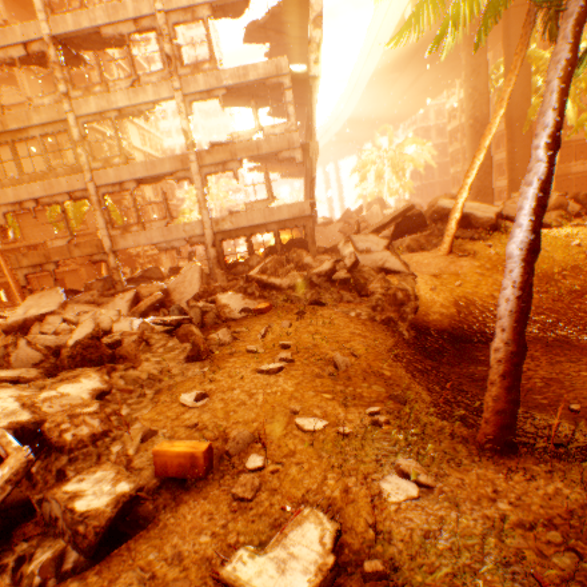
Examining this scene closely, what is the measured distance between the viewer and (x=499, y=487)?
474cm

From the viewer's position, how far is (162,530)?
4.76m

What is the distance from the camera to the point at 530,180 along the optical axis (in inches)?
243

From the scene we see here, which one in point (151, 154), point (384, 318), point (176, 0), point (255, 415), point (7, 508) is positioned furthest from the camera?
point (151, 154)

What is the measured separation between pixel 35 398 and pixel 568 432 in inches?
389

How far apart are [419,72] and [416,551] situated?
52.4 metres

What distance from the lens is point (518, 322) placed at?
599 cm

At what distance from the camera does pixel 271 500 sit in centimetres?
486

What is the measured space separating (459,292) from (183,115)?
14.3 metres

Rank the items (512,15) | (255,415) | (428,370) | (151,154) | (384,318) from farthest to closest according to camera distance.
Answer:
1. (151,154)
2. (512,15)
3. (384,318)
4. (428,370)
5. (255,415)

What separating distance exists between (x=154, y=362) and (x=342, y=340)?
14.9 feet

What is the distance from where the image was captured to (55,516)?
16.4 feet

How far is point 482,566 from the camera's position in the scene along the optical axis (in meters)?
3.61

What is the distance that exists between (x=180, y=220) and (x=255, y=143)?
119ft

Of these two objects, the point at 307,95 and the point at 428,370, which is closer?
the point at 428,370

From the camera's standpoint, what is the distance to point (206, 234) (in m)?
21.1

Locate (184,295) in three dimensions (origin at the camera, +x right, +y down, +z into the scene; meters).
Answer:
(-4.86, 0.19, 19.22)

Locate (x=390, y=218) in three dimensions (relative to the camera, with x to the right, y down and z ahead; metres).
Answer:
(4.58, -3.42, 20.83)

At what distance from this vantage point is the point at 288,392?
7458 mm

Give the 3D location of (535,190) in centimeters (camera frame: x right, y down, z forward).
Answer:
(333, -138, 612)

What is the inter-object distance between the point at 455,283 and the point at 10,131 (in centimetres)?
2079

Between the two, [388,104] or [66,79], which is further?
[388,104]

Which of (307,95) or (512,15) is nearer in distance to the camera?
(307,95)
